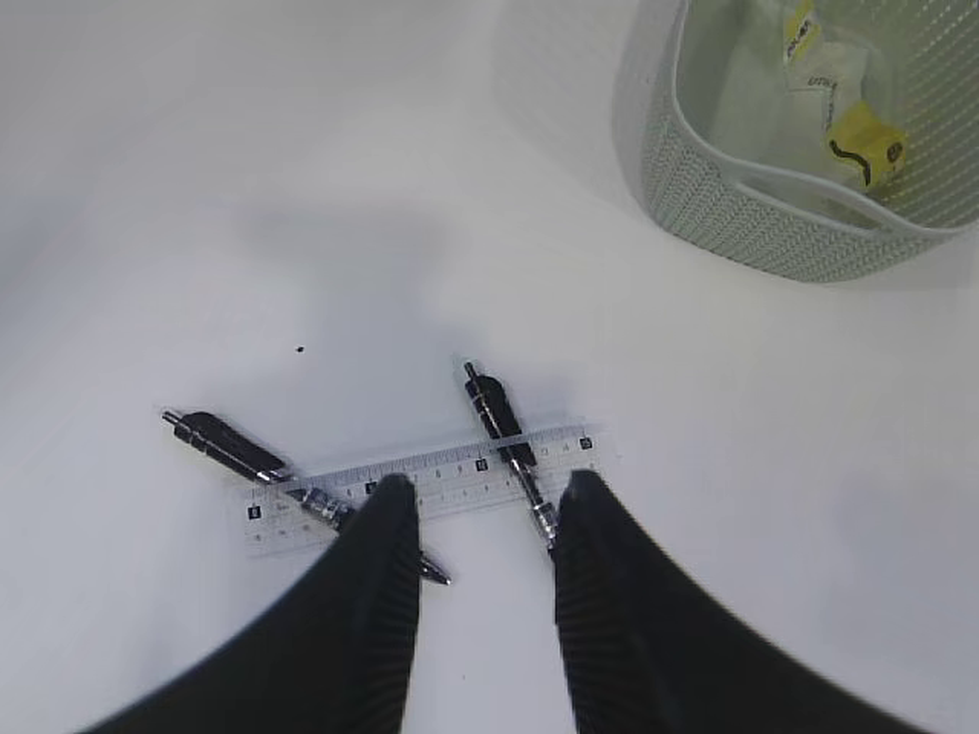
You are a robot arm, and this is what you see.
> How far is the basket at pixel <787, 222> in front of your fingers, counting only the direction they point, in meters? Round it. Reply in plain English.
The along-axis distance from the fingertips to the basket at pixel <787, 222> works out to 0.22 m.
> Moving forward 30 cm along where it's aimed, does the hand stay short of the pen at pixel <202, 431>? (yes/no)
no
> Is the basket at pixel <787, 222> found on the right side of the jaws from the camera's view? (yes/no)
yes
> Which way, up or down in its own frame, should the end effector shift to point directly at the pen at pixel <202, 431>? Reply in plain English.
To aim directly at the pen at pixel <202, 431>, the end effector must shift, in its own frame, down.
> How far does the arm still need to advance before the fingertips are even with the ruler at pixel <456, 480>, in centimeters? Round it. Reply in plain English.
To be level with the ruler at pixel <456, 480>, the gripper must still advance 18 cm.
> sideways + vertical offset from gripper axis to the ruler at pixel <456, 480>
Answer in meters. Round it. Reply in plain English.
The in-plane displacement from the gripper axis to the ruler at pixel <456, 480> amounts to 0.01 m to the left and 0.12 m down.
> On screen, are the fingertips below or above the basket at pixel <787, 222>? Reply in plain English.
In the photo, the fingertips are below the basket at pixel <787, 222>.
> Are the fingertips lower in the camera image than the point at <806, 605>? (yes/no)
No.
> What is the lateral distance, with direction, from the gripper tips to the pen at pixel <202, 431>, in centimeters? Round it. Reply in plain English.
The TCP must translate sideways to align with the pen at pixel <202, 431>, by 12 cm to the left.
